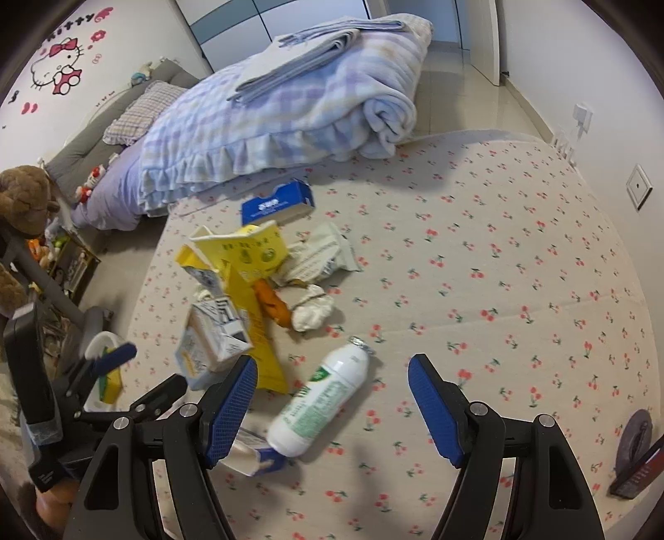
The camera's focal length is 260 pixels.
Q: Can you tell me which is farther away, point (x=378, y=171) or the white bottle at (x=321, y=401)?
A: Probably point (x=378, y=171).
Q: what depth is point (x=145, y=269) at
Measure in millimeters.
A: 927 millimeters, roughly.
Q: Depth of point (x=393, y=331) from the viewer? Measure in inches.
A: Close to 9.1 inches.
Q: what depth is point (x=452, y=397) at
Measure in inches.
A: Maybe 3.1 inches.
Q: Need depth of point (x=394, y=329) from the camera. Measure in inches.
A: Point (x=394, y=329) sits about 9.1 inches away.
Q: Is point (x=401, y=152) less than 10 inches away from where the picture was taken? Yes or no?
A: No.
